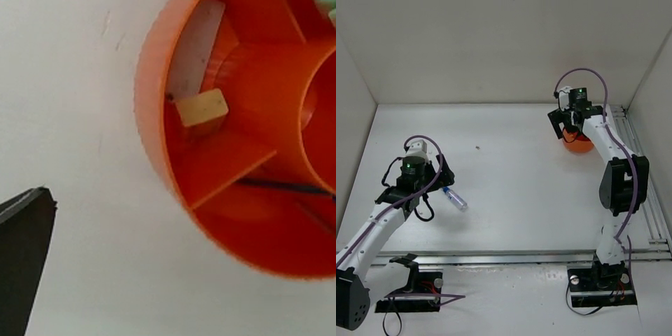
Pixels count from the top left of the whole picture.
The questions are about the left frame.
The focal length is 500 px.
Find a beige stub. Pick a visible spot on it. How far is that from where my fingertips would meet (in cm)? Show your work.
Where the fingertips would meet: at (196, 200), depth ≈ 14.9 cm
Beige stub: at (201, 108), depth ≈ 22.5 cm
Forward = object depth - fingertip depth = 22.5 - 14.9 = 7.6 cm
Right of the fingertips ≈ 0.2 cm
Down from the fingertips ≈ -3.1 cm
Distance = √(forward² + right² + down²) = √(7.6² + 0.2² + (-3.1)²) = 8.2 cm
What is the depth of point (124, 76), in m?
0.270
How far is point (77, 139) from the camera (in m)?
0.269
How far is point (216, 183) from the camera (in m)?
0.199
